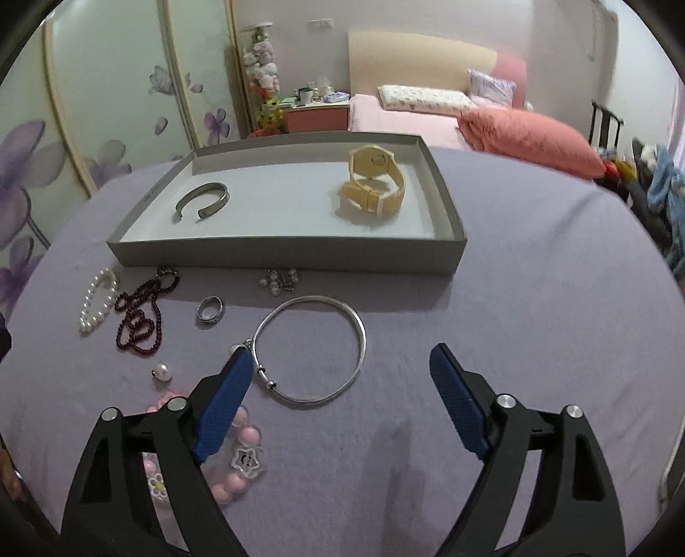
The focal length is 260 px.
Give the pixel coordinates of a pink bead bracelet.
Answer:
(240, 467)

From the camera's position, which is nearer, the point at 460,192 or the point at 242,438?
the point at 242,438

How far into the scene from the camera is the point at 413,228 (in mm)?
220

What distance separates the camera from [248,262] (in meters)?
0.19

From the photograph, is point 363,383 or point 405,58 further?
point 405,58

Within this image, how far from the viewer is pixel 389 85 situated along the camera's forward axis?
1576mm

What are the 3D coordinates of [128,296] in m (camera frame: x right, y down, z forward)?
(-0.195, 0.017, 0.183)

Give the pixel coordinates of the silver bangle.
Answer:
(311, 349)

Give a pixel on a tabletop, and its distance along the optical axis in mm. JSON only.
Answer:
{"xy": [535, 299], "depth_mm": 166}

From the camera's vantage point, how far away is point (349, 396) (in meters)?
0.14

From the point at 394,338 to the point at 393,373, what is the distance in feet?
0.07

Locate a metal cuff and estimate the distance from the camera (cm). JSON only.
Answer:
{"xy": [202, 201], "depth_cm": 27.2}

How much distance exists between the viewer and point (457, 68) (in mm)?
1402

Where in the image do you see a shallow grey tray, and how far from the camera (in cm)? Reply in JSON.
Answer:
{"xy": [300, 250], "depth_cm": 17.7}

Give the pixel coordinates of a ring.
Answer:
(210, 309)

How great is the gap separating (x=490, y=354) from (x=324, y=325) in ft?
0.36

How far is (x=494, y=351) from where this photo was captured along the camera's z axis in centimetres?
14.5

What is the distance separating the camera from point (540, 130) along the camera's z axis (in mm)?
774

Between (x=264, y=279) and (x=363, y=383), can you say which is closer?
(x=363, y=383)

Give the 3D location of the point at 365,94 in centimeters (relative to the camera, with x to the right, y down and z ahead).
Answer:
(18.3, -141.2, 167.4)

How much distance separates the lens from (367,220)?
229 millimetres

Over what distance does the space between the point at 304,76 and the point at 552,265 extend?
2.19 meters

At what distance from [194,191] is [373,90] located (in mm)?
1956
